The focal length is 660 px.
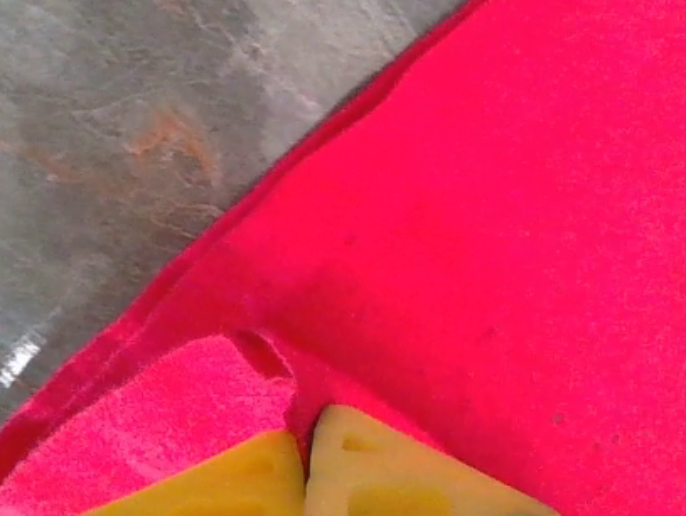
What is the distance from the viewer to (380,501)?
2.90 inches

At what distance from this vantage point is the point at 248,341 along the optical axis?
0.492 ft

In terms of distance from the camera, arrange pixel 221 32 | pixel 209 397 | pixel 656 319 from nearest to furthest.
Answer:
pixel 221 32, pixel 209 397, pixel 656 319

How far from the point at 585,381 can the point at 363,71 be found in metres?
0.106

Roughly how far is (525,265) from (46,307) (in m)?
0.111

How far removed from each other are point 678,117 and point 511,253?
2.04 inches

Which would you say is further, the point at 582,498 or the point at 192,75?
the point at 582,498

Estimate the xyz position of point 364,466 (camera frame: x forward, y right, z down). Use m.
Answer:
(0.078, 0.002, 0.024)

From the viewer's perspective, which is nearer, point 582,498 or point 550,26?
point 550,26

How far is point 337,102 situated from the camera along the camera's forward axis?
139 millimetres

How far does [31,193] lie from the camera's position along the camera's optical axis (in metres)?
0.129

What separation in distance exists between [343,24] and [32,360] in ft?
0.321

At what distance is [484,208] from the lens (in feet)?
0.513

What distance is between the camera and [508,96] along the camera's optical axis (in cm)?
14.7

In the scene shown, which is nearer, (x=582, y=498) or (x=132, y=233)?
(x=132, y=233)

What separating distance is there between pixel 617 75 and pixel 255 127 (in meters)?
0.084

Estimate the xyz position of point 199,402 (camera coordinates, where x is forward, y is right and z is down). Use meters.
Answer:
(0.147, -0.032, 0.032)

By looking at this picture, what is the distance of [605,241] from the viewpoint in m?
0.170

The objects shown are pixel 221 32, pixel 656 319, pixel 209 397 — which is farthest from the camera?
pixel 656 319

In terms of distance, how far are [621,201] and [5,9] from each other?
0.144 metres

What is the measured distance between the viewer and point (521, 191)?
0.516ft

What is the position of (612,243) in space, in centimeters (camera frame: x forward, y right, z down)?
(17.1, 6.7, -0.4)

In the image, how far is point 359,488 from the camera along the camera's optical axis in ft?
0.241
